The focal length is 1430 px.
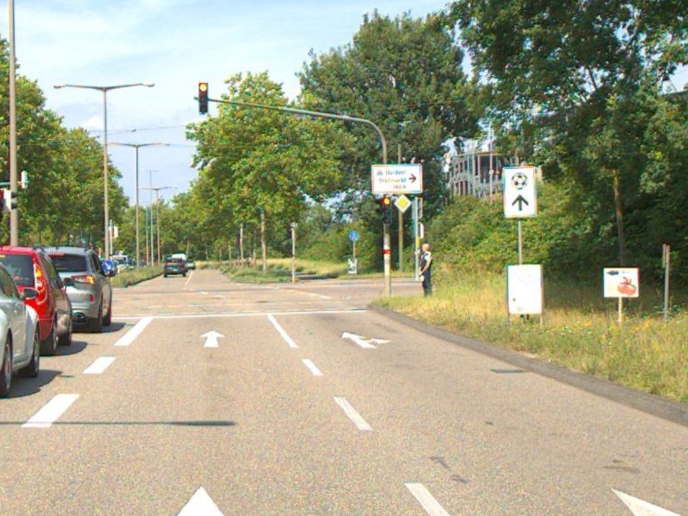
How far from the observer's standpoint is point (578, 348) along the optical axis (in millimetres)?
19879

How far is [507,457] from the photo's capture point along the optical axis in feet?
36.4

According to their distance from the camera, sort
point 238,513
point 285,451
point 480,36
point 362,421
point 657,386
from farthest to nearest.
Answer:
point 480,36 > point 657,386 > point 362,421 > point 285,451 > point 238,513

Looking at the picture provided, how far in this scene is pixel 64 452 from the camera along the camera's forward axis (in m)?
10.9

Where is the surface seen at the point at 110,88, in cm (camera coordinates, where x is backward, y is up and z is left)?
(-7541, 858, 1241)

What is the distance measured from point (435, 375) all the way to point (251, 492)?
963 centimetres

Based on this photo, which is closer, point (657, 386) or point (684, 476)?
point (684, 476)

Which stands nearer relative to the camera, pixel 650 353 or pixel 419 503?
pixel 419 503

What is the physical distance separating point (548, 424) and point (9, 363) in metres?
5.81

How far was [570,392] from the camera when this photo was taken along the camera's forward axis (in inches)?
658

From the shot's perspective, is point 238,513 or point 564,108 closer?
point 238,513

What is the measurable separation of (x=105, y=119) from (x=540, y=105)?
45.6 meters

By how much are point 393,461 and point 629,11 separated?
17.2m

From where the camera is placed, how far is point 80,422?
1296cm

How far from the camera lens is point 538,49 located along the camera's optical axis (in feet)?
96.3

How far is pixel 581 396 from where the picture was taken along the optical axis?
16194mm

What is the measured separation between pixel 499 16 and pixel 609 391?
14.3m

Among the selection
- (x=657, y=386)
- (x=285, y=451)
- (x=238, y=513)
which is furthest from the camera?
(x=657, y=386)

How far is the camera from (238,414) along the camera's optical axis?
45.9ft

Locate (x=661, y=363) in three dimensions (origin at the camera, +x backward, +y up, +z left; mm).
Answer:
(-15824, -1095, -3456)

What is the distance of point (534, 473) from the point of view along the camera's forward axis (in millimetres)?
10354

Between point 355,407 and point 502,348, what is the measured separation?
26.6 feet

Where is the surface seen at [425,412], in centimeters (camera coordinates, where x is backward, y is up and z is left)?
(-1429, -147, -80)
